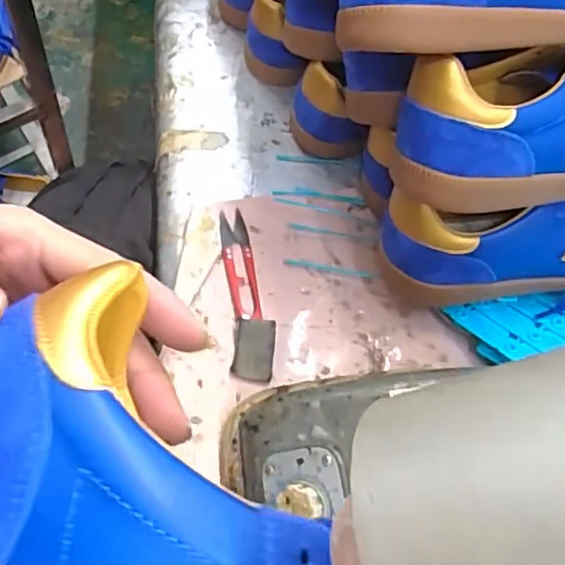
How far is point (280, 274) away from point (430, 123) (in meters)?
0.186

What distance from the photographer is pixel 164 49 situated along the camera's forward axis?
0.575 meters

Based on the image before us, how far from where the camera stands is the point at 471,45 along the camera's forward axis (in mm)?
326

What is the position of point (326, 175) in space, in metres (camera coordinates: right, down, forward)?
(0.038, -0.100, 0.541)

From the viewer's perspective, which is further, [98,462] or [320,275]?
[320,275]

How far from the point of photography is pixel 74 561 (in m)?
0.149

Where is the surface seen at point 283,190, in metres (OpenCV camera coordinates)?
(-0.001, -0.085, 0.529)

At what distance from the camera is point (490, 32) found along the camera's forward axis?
12.74 inches

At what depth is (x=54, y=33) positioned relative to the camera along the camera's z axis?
141.8cm

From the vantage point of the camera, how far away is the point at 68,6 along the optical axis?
1.487 metres

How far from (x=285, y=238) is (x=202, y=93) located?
0.572ft

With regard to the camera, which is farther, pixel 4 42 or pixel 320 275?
pixel 4 42

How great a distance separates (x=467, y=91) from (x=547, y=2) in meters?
0.067

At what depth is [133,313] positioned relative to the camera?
0.211 m

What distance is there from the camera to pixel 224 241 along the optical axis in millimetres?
497

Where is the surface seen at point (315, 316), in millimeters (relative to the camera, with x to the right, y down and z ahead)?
(22, 20, 490)

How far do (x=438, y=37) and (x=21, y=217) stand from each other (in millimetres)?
235

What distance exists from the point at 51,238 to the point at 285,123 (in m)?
0.369

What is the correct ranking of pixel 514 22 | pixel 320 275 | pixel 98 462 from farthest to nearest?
pixel 320 275, pixel 514 22, pixel 98 462

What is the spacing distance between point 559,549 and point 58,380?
11.2 centimetres

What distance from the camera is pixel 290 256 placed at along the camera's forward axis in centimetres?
50.2

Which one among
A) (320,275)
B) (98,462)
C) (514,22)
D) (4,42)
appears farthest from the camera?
(4,42)
